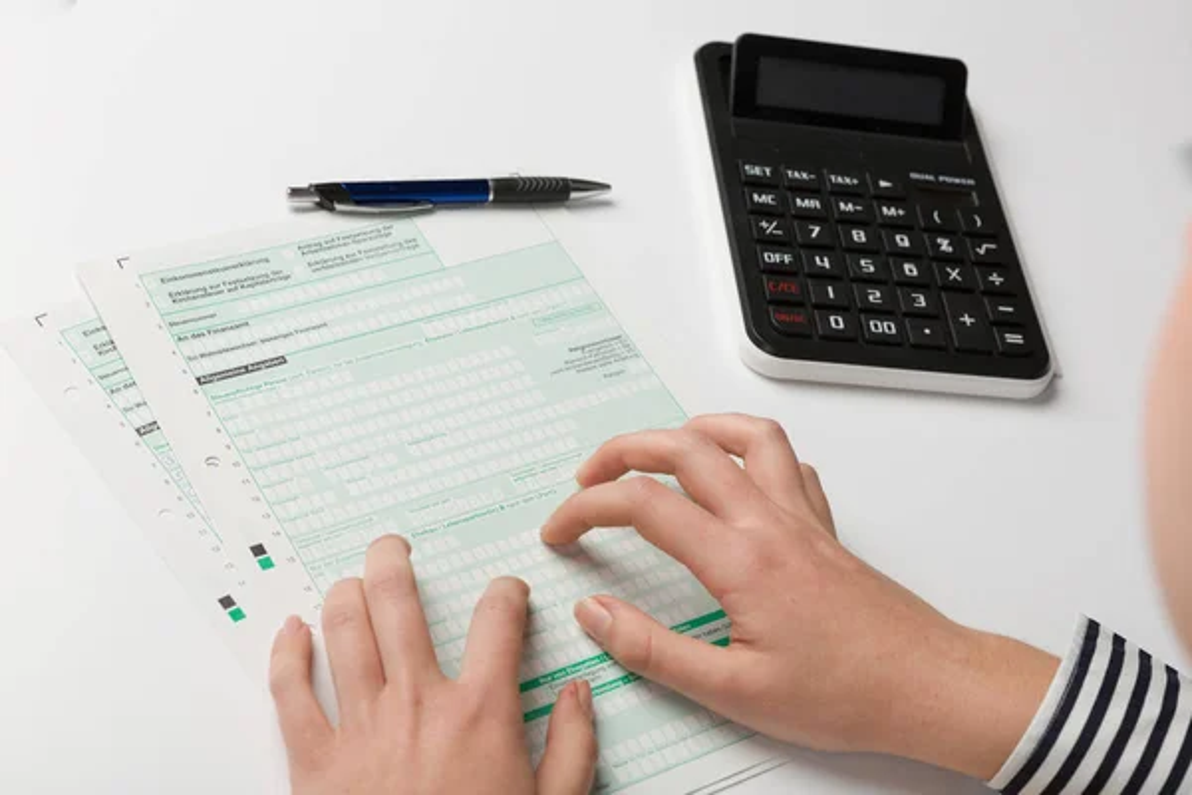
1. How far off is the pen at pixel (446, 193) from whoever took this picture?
80.6 cm
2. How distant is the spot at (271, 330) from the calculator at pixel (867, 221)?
26.3 cm
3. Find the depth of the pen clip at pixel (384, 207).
79.9 cm
